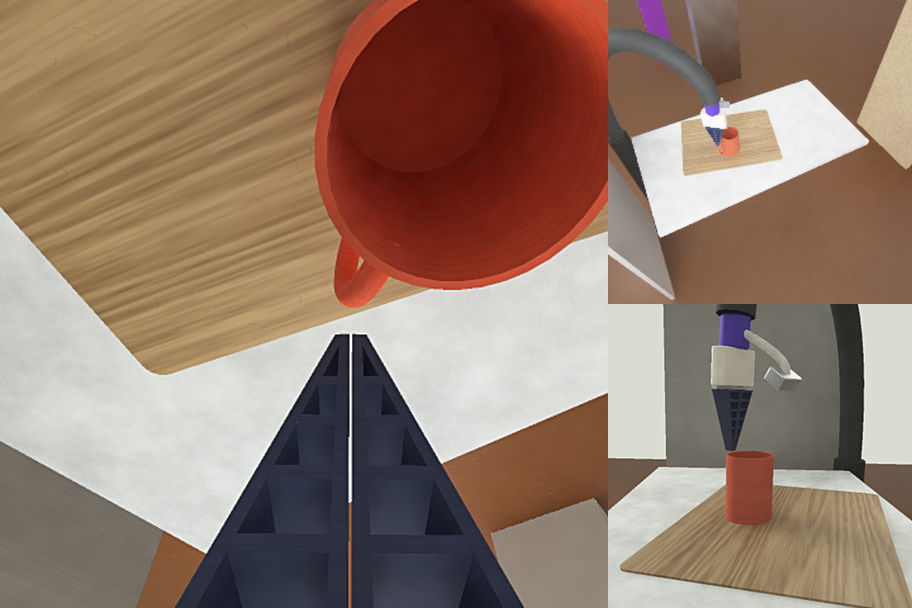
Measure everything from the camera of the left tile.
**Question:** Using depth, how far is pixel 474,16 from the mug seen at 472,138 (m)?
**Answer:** 0.047m

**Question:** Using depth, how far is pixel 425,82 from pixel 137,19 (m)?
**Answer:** 0.122m

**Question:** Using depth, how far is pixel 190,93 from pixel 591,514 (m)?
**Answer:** 2.003m

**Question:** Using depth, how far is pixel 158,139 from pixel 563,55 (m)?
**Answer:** 0.172m

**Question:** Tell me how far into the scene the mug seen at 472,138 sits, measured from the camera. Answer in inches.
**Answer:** 7.7in

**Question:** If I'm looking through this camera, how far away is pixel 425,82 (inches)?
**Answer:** 7.3in

